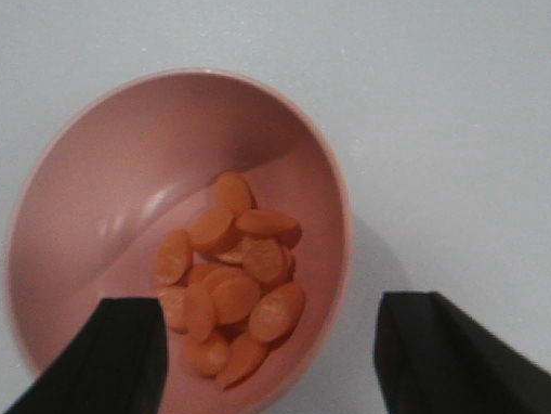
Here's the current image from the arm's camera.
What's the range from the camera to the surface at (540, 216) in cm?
~23.0 centimeters
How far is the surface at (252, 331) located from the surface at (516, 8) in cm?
~19.3 centimeters
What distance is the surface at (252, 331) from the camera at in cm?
~21.7 centimeters
